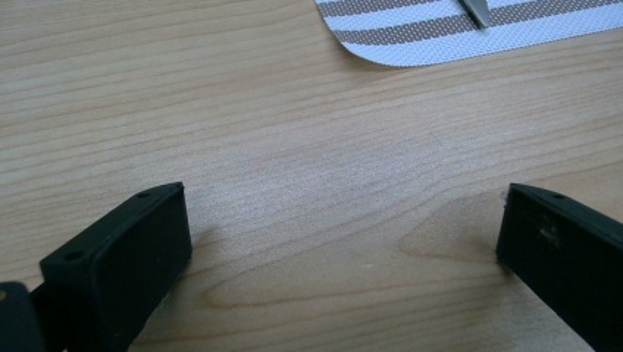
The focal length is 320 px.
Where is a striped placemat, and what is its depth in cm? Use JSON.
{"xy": [397, 33], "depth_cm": 13.8}
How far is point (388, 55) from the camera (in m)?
0.131
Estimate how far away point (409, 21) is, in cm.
14.1
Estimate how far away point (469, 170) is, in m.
0.110
